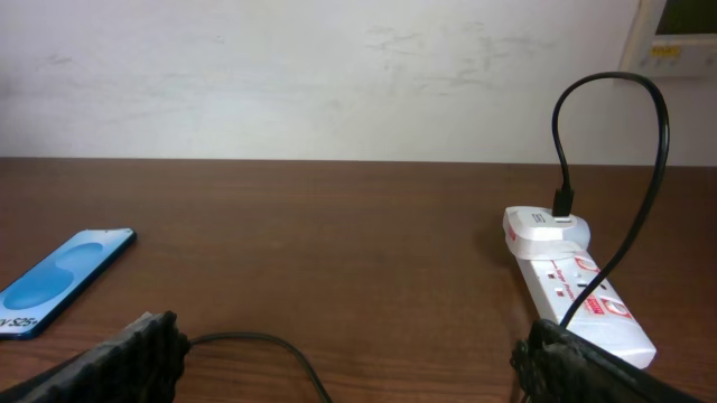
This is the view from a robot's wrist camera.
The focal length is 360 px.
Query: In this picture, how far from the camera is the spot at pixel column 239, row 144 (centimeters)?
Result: 64.3
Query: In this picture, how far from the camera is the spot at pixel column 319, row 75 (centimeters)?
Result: 57.5
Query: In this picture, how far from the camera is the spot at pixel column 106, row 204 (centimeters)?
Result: 52.1
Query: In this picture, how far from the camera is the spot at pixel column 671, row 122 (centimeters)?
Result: 55.9
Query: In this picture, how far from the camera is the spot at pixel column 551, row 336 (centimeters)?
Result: 8.3
